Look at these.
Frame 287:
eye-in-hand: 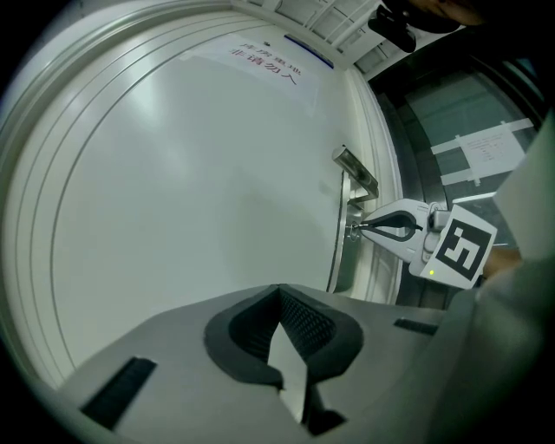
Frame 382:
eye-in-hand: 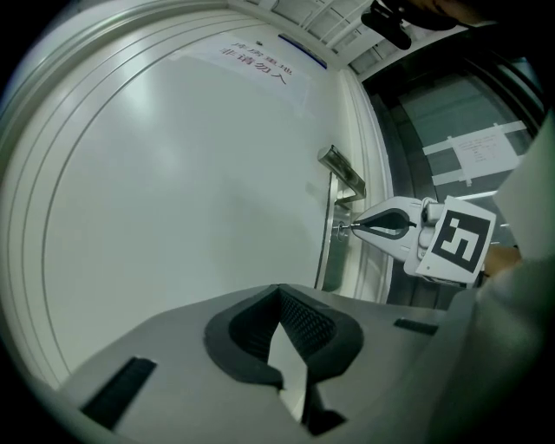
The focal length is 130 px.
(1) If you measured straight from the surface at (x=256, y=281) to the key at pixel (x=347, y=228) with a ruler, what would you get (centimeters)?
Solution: 20.3
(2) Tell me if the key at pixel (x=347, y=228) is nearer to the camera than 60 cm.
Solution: Yep.
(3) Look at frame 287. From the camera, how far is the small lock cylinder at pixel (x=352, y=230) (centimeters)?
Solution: 23.5
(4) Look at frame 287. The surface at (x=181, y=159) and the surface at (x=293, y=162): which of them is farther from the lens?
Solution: surface at (x=293, y=162)
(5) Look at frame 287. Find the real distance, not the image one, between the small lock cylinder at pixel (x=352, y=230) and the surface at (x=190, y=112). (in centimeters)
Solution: 33.2
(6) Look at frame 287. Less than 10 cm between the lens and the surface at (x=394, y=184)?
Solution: Nope.
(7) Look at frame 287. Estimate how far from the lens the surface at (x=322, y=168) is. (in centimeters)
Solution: 23.0
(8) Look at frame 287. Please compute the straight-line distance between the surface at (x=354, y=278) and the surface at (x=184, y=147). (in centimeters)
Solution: 36.3
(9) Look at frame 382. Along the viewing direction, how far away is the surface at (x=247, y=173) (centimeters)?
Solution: 17.2
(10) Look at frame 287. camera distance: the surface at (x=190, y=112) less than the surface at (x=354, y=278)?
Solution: Yep.
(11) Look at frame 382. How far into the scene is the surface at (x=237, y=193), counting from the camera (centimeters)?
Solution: 16.3
